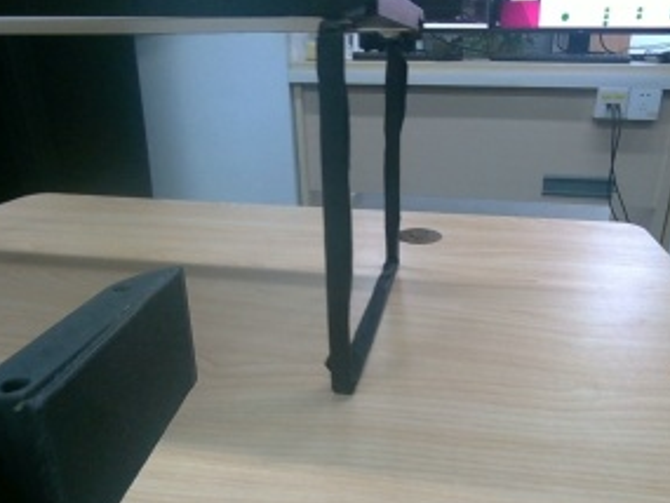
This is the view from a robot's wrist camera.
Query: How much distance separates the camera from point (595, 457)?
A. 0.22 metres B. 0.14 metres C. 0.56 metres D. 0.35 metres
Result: A. 0.22 metres
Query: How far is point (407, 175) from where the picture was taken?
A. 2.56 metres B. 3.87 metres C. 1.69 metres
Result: C. 1.69 metres
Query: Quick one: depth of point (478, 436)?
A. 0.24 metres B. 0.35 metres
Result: A. 0.24 metres
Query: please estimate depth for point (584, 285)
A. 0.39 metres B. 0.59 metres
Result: A. 0.39 metres
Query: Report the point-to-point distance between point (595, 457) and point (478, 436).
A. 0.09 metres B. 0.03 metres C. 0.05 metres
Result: C. 0.05 metres
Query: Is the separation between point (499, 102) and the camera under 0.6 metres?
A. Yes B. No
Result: B. No
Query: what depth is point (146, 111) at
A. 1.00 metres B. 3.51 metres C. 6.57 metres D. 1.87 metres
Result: D. 1.87 metres
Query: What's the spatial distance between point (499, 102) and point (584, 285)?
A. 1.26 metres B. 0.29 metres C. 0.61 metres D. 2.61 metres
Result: A. 1.26 metres
